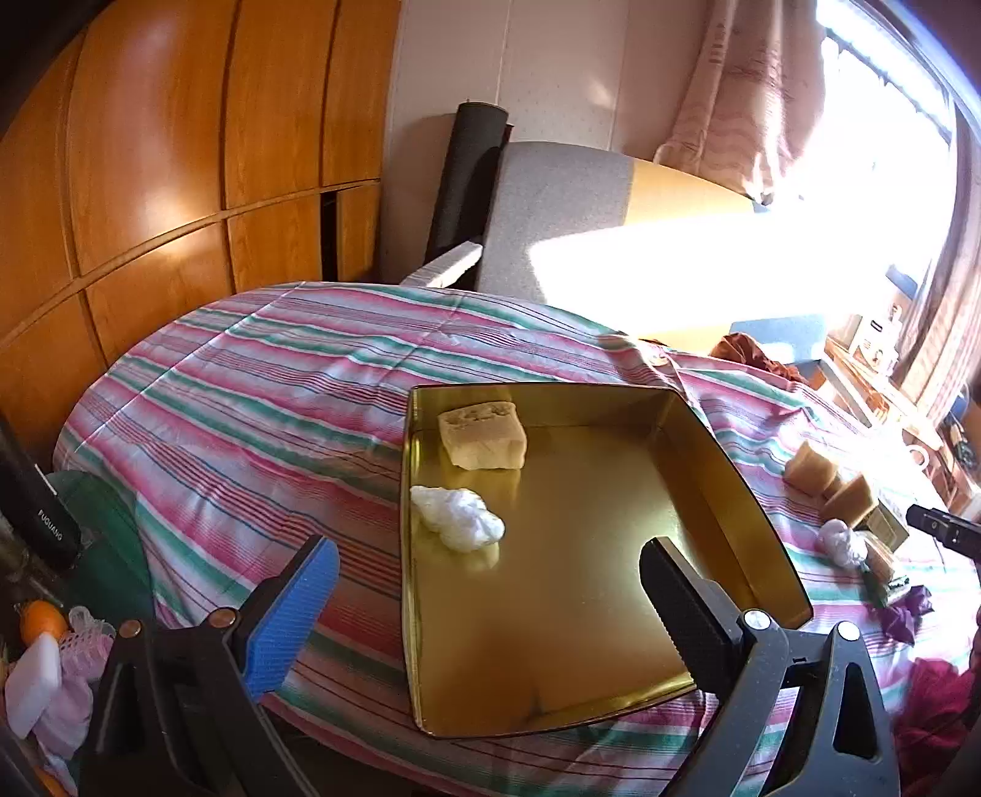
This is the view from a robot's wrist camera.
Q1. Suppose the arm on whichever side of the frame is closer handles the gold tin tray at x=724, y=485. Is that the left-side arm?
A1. no

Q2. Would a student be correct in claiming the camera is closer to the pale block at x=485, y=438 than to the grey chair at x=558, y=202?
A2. yes

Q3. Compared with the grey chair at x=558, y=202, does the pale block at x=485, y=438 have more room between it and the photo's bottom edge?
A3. no

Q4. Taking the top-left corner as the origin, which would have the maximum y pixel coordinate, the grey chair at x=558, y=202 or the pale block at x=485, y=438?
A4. the pale block

